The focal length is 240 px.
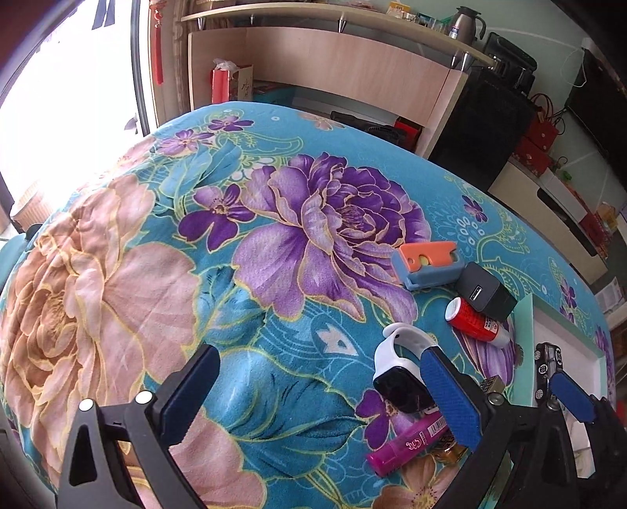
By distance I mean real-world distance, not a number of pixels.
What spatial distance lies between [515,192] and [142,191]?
1495 millimetres

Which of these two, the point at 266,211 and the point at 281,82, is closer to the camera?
the point at 266,211

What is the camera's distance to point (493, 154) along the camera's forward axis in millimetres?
837

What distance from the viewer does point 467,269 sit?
183 mm

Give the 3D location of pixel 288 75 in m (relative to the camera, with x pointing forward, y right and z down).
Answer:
(1.067, -0.180, -1.208)

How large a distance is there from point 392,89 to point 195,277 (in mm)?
1360

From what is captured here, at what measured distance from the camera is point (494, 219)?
10.66 inches

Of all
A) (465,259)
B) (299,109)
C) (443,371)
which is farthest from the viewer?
(299,109)

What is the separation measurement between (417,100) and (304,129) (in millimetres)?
1112

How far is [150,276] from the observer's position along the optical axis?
0.487 feet

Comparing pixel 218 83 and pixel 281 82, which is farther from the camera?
pixel 281 82

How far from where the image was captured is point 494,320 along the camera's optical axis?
0.165 metres

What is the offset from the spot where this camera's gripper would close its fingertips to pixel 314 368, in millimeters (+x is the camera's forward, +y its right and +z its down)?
(11, -2, 22)

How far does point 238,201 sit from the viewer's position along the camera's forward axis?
0.203 meters

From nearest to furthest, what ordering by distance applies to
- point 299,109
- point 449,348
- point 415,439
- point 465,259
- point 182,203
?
point 415,439 < point 449,348 < point 182,203 < point 465,259 < point 299,109

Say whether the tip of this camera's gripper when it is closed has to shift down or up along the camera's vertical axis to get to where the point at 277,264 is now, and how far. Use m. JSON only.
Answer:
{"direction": "up", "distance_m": 0.044}

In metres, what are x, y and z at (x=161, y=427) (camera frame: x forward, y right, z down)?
(0.056, -0.052, 0.050)

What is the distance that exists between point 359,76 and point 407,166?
3.744 feet

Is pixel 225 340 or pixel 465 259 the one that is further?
pixel 465 259

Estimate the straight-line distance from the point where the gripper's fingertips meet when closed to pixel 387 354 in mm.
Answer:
43

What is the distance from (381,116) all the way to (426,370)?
157.9 centimetres

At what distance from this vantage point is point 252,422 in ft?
0.382

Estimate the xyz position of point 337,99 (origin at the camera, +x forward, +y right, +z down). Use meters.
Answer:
(1.246, 0.129, -1.146)

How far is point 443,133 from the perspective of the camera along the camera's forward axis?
0.902 m

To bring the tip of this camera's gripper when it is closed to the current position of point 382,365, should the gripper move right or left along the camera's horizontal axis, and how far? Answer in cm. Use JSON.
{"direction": "right", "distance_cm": 3.8}

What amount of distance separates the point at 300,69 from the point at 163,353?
1536 mm

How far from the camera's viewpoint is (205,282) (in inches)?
6.20
